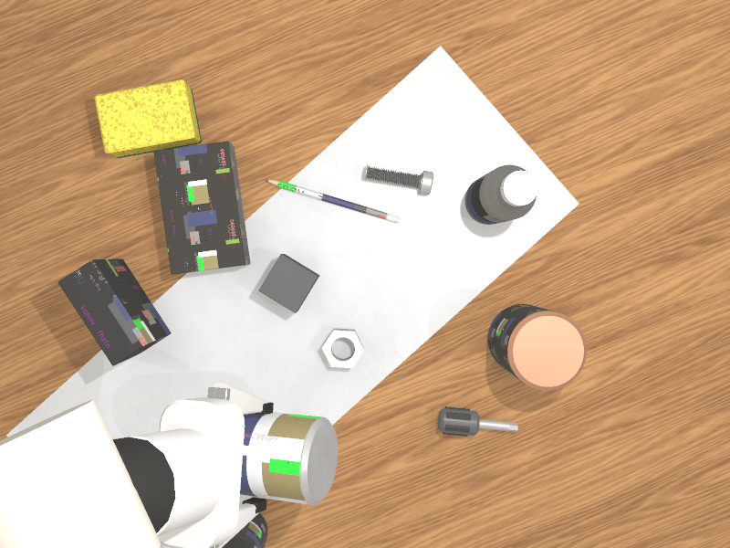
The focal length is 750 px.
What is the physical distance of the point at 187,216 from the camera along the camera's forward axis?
0.757m

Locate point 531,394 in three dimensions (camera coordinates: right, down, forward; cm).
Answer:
(17.8, 12.9, 80.9)

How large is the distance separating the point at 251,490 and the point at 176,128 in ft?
1.181

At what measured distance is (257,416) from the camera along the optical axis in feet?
2.162

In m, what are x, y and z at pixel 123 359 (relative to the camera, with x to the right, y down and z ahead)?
(-0.226, 0.080, 0.707)

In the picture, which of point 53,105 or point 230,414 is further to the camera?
point 53,105

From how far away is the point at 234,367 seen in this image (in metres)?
0.801

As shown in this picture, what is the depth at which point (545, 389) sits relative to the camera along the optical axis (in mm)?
701

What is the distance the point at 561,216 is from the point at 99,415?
53.5 cm

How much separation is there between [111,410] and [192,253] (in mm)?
195

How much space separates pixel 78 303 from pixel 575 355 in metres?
0.464

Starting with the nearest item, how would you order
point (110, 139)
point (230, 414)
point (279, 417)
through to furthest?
point (230, 414)
point (279, 417)
point (110, 139)

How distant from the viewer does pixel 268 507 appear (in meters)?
0.806

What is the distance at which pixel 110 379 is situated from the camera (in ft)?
2.622

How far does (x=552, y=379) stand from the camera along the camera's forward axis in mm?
698

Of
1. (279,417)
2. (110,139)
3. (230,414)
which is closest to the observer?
(230,414)

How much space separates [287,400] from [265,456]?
0.573 ft

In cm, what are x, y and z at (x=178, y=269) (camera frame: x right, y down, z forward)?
(-18.7, -0.4, 75.8)

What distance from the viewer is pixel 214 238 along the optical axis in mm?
758

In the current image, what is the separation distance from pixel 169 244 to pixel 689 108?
0.564 m

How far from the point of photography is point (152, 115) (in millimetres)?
755

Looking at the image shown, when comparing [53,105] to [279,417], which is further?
[53,105]

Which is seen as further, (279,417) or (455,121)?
(455,121)
